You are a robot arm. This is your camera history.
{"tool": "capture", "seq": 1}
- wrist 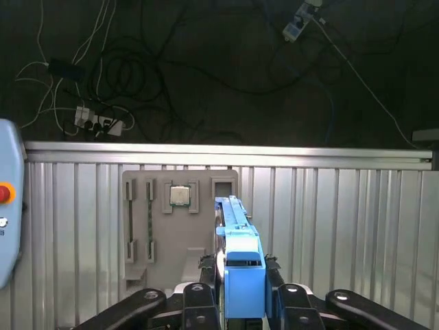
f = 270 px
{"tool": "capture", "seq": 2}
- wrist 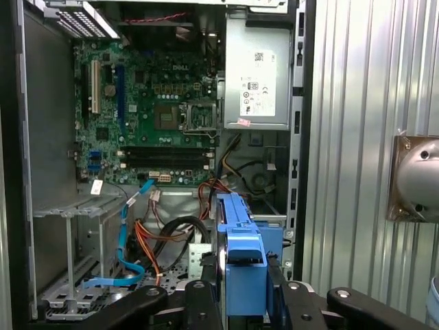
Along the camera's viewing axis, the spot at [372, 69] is 47.8 cm out.
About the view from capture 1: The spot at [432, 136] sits 123.0 cm from the camera.
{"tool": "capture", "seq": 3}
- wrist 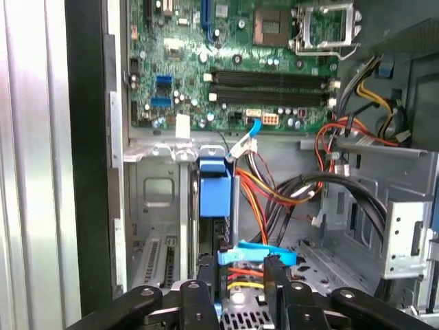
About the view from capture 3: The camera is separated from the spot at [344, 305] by 9.8 cm.
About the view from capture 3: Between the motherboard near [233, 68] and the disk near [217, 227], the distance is 19.9 cm.
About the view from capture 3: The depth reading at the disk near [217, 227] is 19.5 cm.
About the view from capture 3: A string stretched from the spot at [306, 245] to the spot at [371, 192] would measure 14.2 cm.
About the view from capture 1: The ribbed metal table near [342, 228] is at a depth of 49.8 cm.
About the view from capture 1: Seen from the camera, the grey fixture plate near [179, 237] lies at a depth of 48.9 cm.
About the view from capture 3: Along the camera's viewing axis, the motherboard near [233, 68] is 31.5 cm out.
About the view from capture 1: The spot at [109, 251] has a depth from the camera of 49.4 cm.
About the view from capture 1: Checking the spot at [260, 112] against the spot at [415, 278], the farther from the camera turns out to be the spot at [260, 112].
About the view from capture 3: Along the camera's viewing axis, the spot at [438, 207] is 20.3 cm out.
